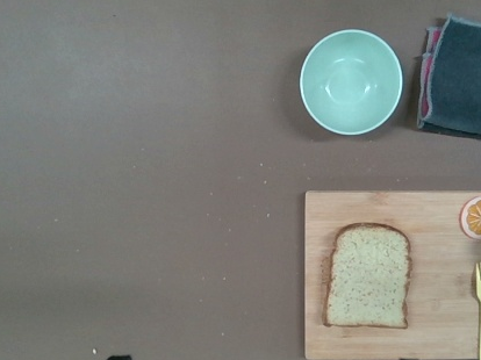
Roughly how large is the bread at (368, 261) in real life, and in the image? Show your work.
True size: about 13.9 cm
Opposite edges: (365, 325), (371, 223)
Size in the image = sqrt((371 - 365)^2 + (325 - 223)^2) = 102 px
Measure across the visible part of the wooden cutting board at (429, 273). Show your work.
True size: about 23.6 cm
Opposite edges: (429, 192), (429, 358)
Size in the image = 358 - 192 = 166 px
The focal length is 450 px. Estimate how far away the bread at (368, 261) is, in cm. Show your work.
Depth = focal length * true size / size in the image = 450 * 13.9 / 102 = 61.3 cm
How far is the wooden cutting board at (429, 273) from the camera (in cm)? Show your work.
Depth = focal length * true size / size in the image = 450 * 23.6 / 166 = 64.0 cm
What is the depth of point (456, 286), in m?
0.609
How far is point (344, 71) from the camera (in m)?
0.557
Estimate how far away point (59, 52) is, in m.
0.572
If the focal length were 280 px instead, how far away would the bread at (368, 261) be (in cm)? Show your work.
Depth = focal length * true size / size in the image = 280 * 13.9 / 102 = 38.2 cm
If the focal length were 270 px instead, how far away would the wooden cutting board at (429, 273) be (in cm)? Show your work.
Depth = focal length * true size / size in the image = 270 * 23.6 / 166 = 38.4 cm
